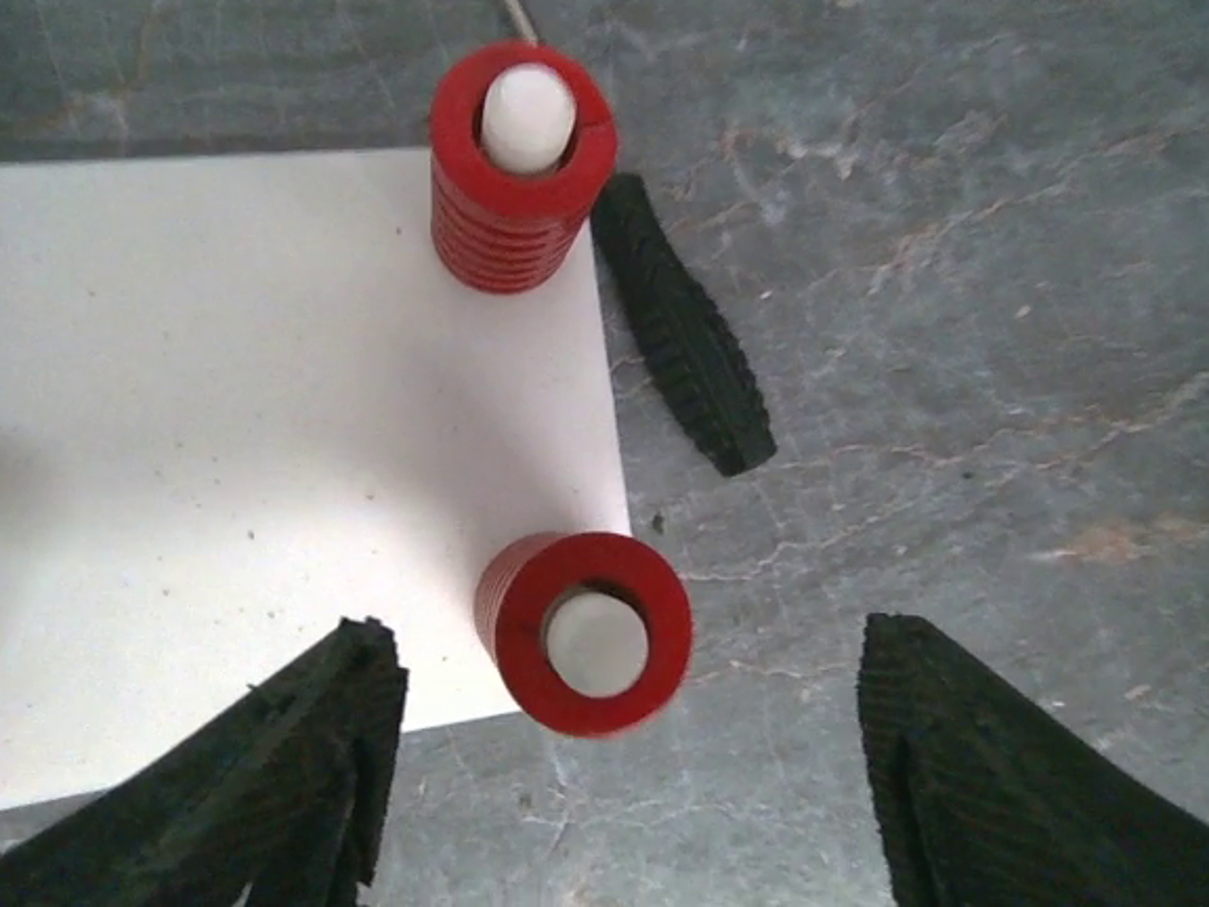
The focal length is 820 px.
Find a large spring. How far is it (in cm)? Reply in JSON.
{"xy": [662, 624], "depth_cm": 12.4}
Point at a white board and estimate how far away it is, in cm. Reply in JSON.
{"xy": [204, 448], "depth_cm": 16.2}
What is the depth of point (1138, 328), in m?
0.226
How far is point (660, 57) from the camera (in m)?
0.208
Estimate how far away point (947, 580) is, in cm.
20.3
